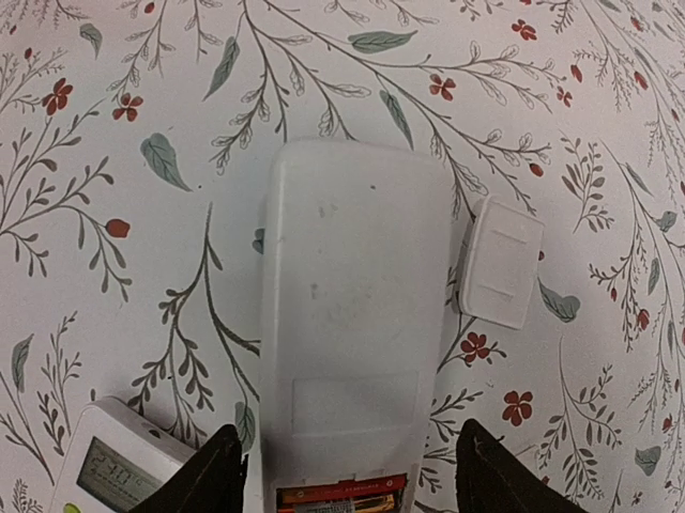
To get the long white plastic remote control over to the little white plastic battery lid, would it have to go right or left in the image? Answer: right
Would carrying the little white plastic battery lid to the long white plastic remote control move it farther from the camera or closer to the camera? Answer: closer
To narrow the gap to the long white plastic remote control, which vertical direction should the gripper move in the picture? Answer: up
